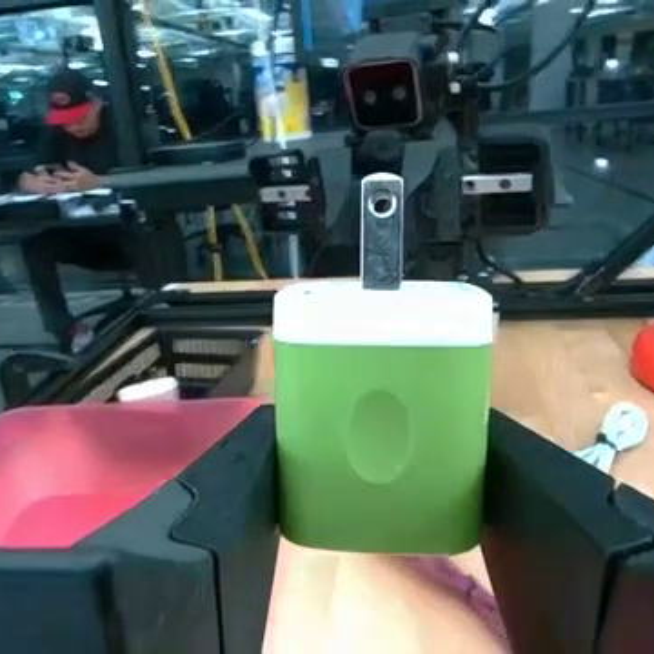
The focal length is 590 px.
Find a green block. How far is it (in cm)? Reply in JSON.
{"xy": [380, 418], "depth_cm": 8.6}
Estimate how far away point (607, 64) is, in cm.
317.5
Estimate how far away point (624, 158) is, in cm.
331.1
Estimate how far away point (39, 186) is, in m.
2.23
